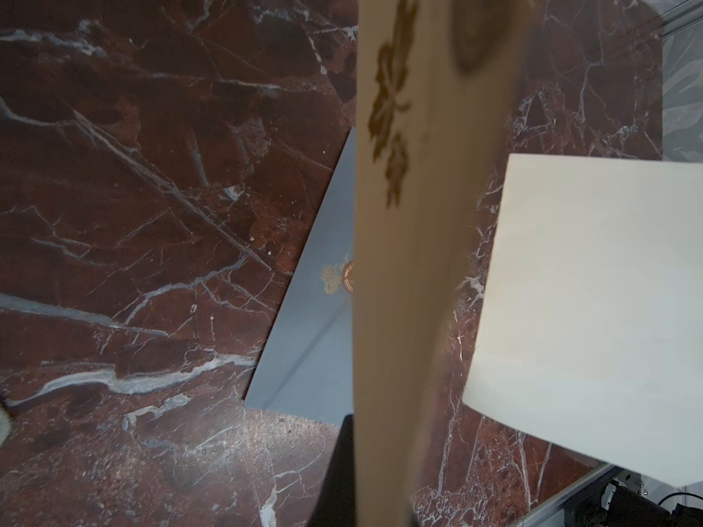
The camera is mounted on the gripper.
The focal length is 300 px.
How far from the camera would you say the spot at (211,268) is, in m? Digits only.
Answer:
0.209
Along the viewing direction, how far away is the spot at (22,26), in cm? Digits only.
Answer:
17.0
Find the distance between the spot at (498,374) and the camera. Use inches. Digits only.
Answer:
5.6
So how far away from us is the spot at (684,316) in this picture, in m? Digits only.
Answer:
0.115
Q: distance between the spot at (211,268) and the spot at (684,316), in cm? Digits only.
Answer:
25.2
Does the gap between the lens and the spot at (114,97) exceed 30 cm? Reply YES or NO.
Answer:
NO
